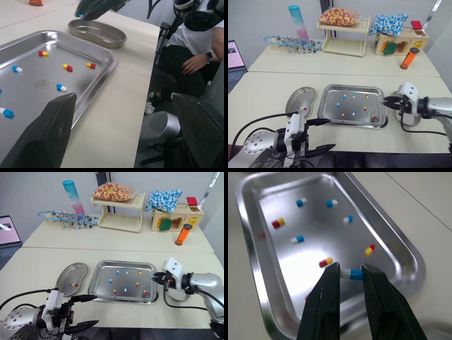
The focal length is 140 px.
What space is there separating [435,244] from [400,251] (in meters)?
0.079

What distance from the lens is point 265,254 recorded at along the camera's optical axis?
19.2 cm

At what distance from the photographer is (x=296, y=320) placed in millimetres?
165

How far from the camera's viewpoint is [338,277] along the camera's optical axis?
77 mm

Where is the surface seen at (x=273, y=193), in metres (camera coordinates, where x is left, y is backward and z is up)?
(0.132, -0.267, 0.126)

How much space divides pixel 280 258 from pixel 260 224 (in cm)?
7.2

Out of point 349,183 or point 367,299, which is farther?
point 349,183

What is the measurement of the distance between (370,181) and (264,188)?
8.79 inches

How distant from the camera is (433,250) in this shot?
224 millimetres

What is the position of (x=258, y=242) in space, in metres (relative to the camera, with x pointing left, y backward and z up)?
(0.116, -0.193, 0.020)

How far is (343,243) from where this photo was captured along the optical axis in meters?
0.223

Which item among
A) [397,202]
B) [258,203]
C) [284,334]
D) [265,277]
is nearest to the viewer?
[284,334]

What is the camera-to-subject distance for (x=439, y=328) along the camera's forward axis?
0.160m

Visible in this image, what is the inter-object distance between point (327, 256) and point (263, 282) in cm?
9.2

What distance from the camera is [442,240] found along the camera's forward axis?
235mm

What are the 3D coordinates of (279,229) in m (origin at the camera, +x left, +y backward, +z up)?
(0.103, -0.230, 0.046)

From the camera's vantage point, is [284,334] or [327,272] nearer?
[327,272]

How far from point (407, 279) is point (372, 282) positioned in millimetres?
143

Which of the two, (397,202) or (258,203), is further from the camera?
(397,202)

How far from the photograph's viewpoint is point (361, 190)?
0.823 ft

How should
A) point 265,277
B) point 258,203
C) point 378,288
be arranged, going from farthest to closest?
point 258,203
point 265,277
point 378,288

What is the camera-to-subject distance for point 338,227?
23.8 cm

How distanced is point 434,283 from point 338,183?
259 mm
